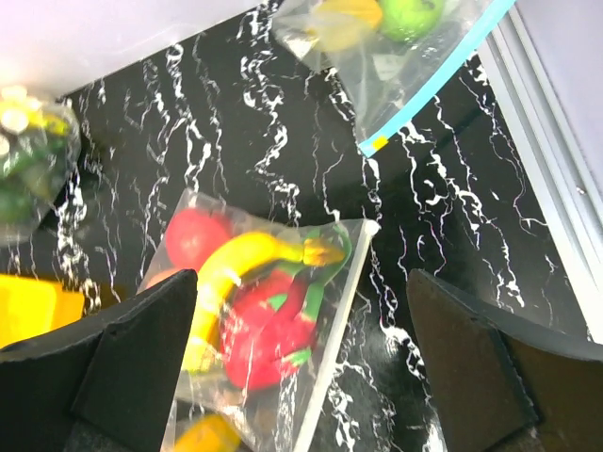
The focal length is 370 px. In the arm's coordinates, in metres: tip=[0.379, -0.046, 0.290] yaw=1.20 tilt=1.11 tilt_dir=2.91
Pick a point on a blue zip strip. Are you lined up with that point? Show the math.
Blue zip strip: at (409, 110)
Where the gripper would land if lowered straight down: (370, 299)
Error right in the image ≈ 0.053 m
Error up in the image ≈ 0.165 m
Image right, in the arm's axes = (cos(yaw), sin(yaw)) = (cos(1.20), sin(1.20)) = (0.362, 0.932)
Image up, in the arm's axes = (-sin(yaw), cos(yaw)) = (-0.932, 0.362)
Move = error right × image right + error up × image up = 0.053 × (0.362, 0.932) + 0.165 × (-0.932, 0.362) = (-0.135, 0.109) m
Target = tip + move = (0.379, -0.046) + (-0.135, 0.109) = (0.244, 0.063) m
Length of the move = √((-0.135)² + 0.109²) = 0.174 m
Lined up (within 0.02 m)? 0.174 ≥ 0.02, so no
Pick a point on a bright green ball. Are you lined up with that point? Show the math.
Bright green ball: at (409, 19)
Where the gripper would land if lowered straight down: (370, 299)
Error right in the image ≈ 0.061 m
Error up in the image ≈ 0.293 m
Image right, in the arm's axes = (cos(yaw), sin(yaw)) = (cos(1.20), sin(1.20)) = (0.362, 0.932)
Image up, in the arm's axes = (-sin(yaw), cos(yaw)) = (-0.932, 0.362)
Move = error right × image right + error up × image up = 0.061 × (0.362, 0.932) + 0.293 × (-0.932, 0.362) = (-0.251, 0.163) m
Target = tip + move = (0.379, -0.046) + (-0.251, 0.163) = (0.128, 0.117) m
Length of the move = √((-0.251)² + 0.163²) = 0.299 m
Lined up (within 0.02 m)? 0.299 ≥ 0.02, so no
